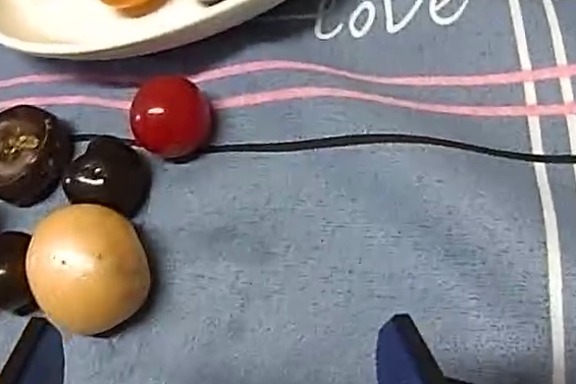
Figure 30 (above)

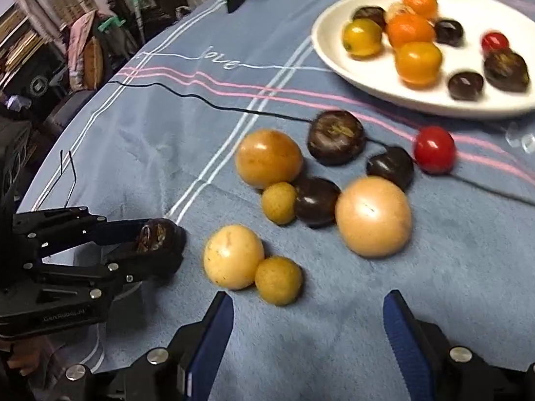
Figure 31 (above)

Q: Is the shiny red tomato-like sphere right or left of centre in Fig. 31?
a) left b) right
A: b
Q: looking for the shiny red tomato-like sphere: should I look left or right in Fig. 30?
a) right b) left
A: b
